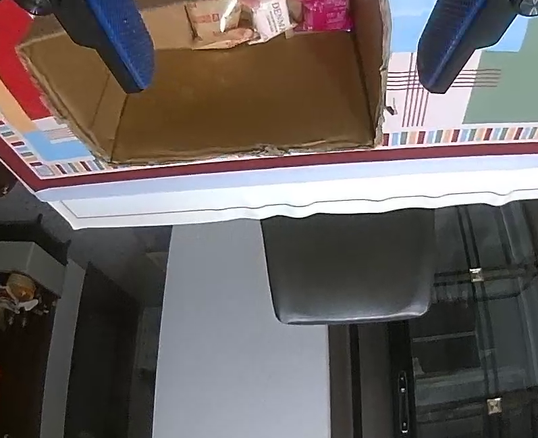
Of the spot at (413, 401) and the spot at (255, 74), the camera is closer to the spot at (255, 74).
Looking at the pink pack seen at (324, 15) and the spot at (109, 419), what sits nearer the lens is the pink pack seen at (324, 15).
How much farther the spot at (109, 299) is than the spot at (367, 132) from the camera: 2.8 m.
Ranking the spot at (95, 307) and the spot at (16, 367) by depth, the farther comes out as the spot at (95, 307).
